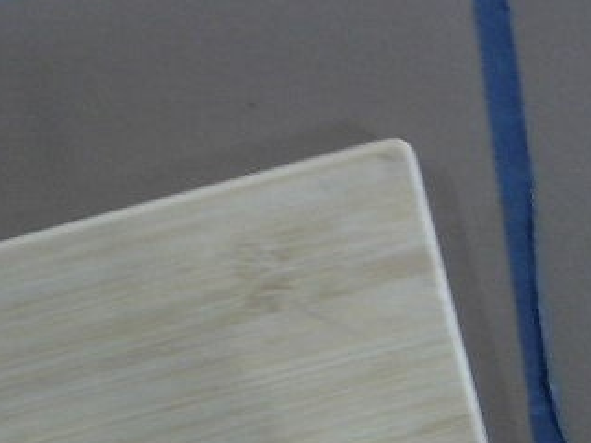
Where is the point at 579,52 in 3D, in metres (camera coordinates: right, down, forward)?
(0.076, -0.045, 0.232)

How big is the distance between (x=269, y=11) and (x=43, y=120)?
0.218 ft

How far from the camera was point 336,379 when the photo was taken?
0.213 m

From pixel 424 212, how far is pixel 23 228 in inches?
4.09

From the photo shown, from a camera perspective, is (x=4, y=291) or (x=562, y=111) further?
(x=562, y=111)

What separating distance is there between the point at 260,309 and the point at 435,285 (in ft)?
0.144

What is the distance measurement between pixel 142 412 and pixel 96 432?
1.2 centimetres

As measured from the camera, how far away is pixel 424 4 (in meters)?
0.230

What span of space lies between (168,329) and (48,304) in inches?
1.20

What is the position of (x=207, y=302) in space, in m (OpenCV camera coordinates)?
(-0.022, 0.020, 0.212)

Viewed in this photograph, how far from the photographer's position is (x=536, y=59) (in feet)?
0.759

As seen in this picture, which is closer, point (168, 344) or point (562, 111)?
point (168, 344)

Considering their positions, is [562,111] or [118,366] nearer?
[118,366]

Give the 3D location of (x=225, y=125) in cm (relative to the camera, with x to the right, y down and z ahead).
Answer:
(-1.9, -2.5, 22.6)

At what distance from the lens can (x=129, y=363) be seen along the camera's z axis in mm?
210

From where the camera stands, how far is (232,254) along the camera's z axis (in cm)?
21.2

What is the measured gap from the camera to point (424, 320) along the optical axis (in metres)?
0.214

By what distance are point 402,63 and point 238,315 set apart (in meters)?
0.080

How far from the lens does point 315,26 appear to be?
0.748ft

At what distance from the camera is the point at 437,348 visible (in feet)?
0.703

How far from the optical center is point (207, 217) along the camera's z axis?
0.212 meters
